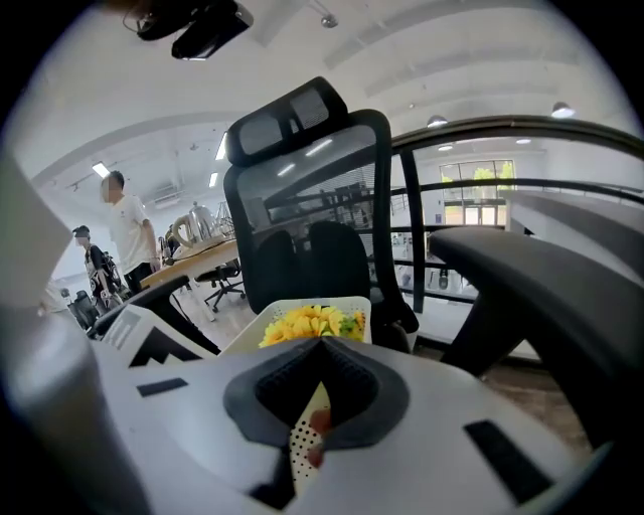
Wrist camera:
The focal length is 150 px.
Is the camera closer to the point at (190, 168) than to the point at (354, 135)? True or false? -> false
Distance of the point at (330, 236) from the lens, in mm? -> 365 mm
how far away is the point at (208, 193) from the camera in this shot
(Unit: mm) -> 4460 mm
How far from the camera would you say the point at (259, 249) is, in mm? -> 440 mm
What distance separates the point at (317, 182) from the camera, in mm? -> 343 mm
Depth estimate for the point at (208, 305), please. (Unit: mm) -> 1778 mm
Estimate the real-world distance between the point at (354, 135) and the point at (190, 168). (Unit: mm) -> 5384 mm
